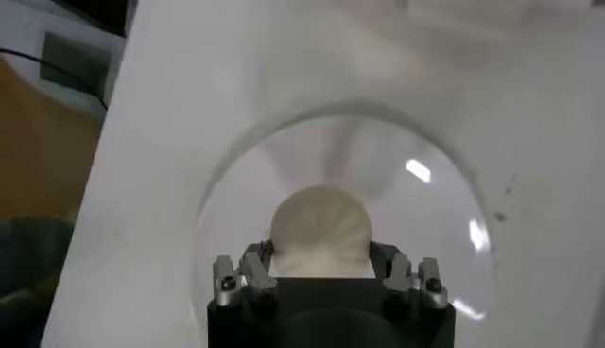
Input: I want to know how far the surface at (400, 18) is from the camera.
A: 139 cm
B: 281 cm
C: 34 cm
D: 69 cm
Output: C
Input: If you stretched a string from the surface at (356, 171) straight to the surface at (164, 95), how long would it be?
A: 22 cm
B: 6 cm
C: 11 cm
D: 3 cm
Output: A
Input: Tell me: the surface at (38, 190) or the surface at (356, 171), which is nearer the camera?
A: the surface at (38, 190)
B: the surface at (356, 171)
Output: B
